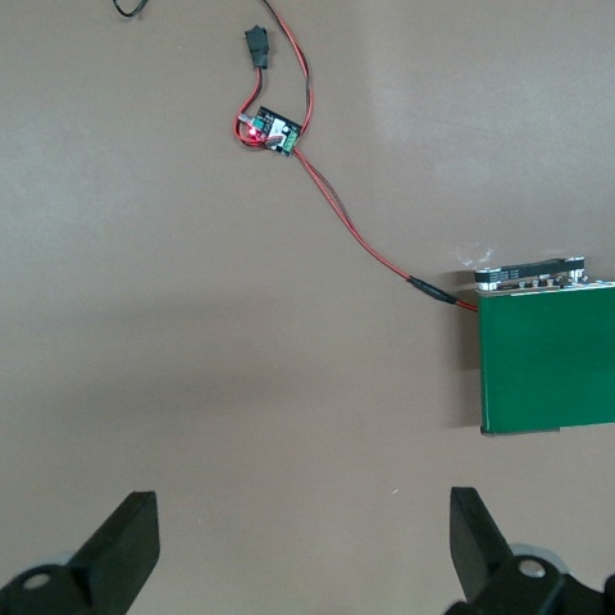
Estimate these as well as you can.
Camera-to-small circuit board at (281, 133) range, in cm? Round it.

52 cm.

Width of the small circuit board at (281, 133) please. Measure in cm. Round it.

5 cm.

